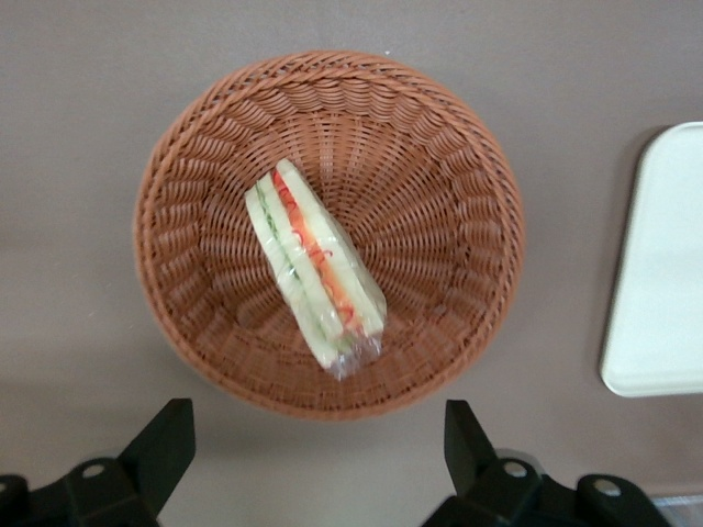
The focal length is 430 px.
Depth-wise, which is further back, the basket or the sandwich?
It's the basket.
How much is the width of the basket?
It measures about 286 mm.
